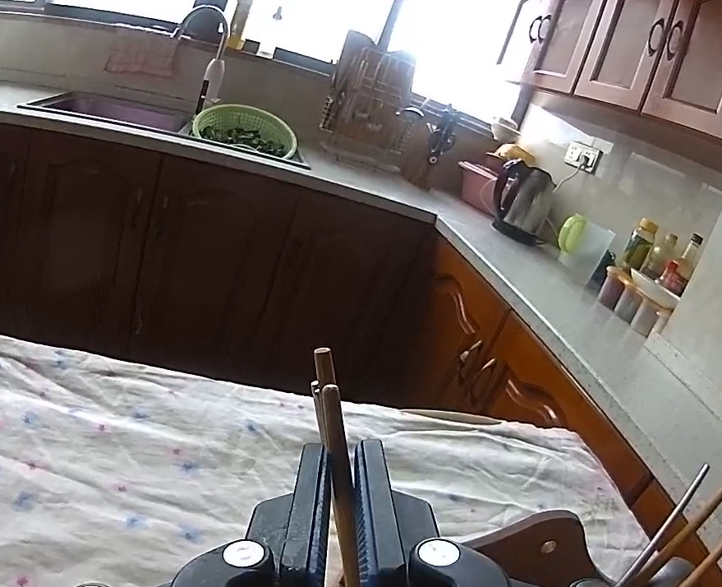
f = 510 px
The distance between the lens and pixel (175, 26) is 159.6 centimetres.
The scene depth at pixel (194, 171) is 116.1 centimetres.
The z-distance from the camera to pixel (554, 345) is 80.4 centimetres.
The range from the camera to pixel (72, 417) is 34.9 centimetres.
From the lens, pixel (116, 33) is about 141.5 centimetres away.
